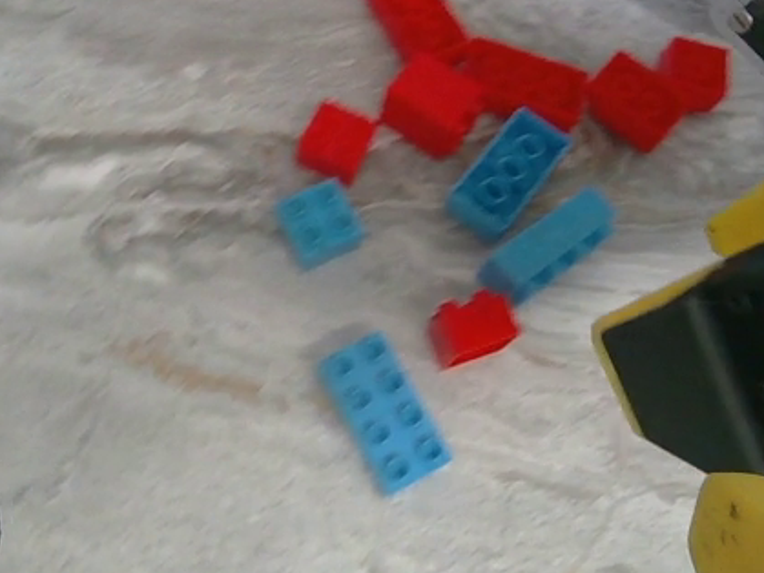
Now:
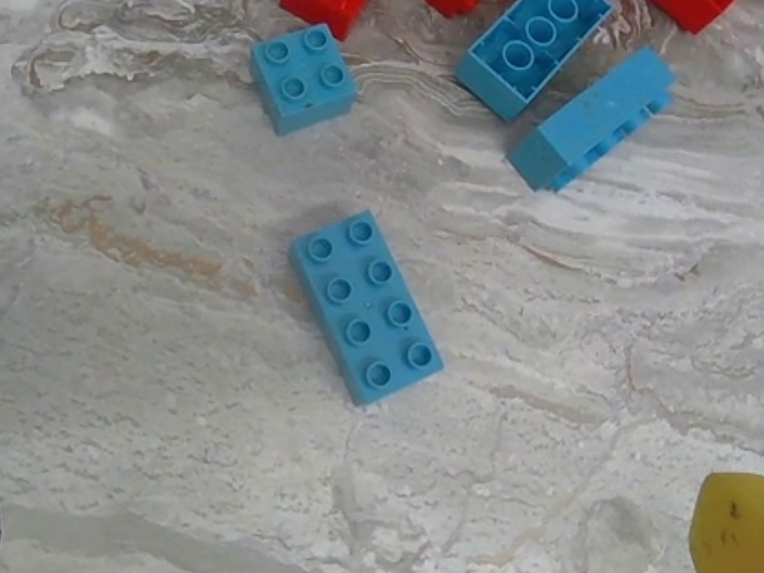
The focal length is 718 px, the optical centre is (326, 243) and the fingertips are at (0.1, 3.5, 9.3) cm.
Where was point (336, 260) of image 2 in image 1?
[356, 373]
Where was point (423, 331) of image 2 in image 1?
[434, 428]
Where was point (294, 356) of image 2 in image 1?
[327, 458]
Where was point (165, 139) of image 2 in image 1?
[210, 283]
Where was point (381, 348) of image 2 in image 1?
[398, 445]
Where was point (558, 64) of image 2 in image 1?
[530, 192]
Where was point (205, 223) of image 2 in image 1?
[246, 351]
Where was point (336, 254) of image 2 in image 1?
[356, 369]
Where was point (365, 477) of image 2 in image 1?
[395, 558]
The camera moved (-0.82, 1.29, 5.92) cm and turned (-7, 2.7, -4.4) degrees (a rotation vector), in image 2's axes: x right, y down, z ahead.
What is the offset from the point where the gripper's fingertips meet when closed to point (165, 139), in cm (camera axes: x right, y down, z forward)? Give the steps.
Same point in image 1: (210, 283)
Lens distortion: small
With the camera's turn undone = (210, 283) rotated by (7, -2.7, 4.4) degrees = (175, 185)
Shift in y = 185 − 139 = 46 px
Pixels from centre = 185 − 243 = -58 px
Depth = (focal length × move down − pixels from centre × move ahead) ÷ shift = (718 × 1.29 − (-58) × 5.92) ÷ 46 = (926.22 − (-343.36)) ÷ 46 = 1269.58 ÷ 46 = 27.6 cm
Right of the camera = (x − centre x) × depth ÷ focal length = (165 − 326) × 27.6 ÷ 718 = -6.2 cm
Down from the camera = (y − centre y) × depth ÷ focal length = (139 − 243) × 27.6 ÷ 718 = -4.0 cm
From the fingertips = (right, down, depth) − fingertips = (-6.2, -4.0, 27.6) − (0.1, 3.5, 9.3) = (-6.3, -7.5, 18.3) cm
If I closed now, would that point be between the fingertips? no
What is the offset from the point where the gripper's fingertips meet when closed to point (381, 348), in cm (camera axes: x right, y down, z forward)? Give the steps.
Same point in image 1: (398, 445)
Lens distortion: small
With the camera's turn undone = (398, 445) rotated by (7, -2.7, 4.4) degrees = (351, 356)
Shift in x = 351 − 381 = -30 px
Pixels from centre = 351 − 326 = 25 px
Depth = (focal length × move right − pixels from centre × move ahead) ÷ shift = (718 × (-0.82) − 25 × 5.92) ÷ (-30) = (-588.76 − 148) ÷ (-30) = -736.76 ÷ (-30) = 24.6 cm
Right of the camera = (x − centre x) × depth ÷ focal length = (381 − 326) × 24.6 ÷ 718 = 1.9 cm
Down from the camera = (y − centre y) × depth ÷ focal length = (348 − 243) × 24.6 ÷ 718 = 3.6 cm
From the fingertips = (right, down, depth) − fingertips = (1.9, 3.6, 24.6) − (0.1, 3.5, 9.3) = (1.8, 0.1, 15.3) cm
If I closed now, would that point be between the fingertips? no
